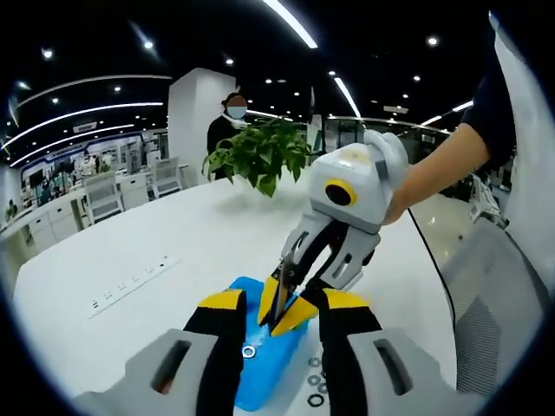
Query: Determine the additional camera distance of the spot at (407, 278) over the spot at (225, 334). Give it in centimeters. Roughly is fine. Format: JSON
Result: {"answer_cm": 24}
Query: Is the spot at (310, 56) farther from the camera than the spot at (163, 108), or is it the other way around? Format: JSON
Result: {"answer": "spot at (163, 108)"}
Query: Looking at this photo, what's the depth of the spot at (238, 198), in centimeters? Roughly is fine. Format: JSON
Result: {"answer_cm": 81}
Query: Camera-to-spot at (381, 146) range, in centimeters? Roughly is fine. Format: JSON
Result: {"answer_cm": 13}
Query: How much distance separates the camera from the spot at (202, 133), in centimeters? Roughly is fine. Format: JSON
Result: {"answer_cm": 291}
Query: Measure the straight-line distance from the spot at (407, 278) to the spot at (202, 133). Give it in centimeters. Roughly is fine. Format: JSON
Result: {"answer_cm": 346}
